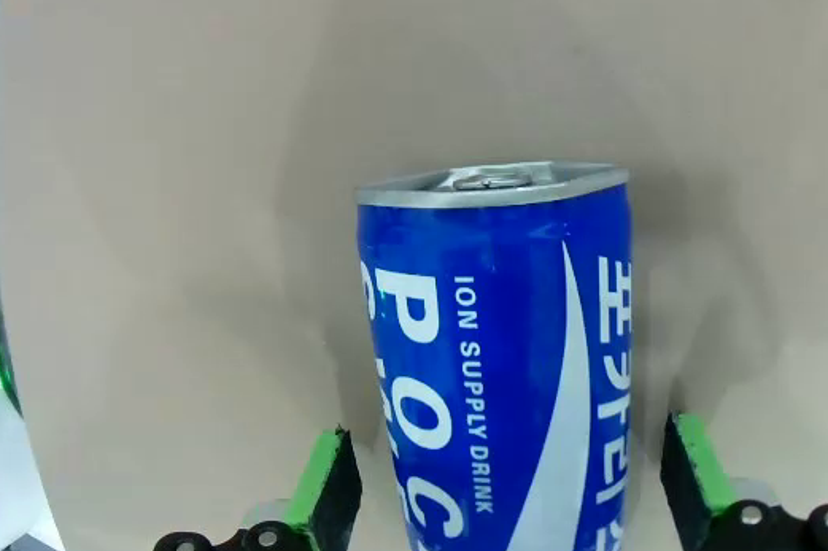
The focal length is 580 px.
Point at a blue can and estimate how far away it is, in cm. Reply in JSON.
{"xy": [496, 267], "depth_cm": 9.1}
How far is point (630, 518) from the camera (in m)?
0.160
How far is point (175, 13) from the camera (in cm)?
13.7
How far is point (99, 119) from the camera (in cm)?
14.6
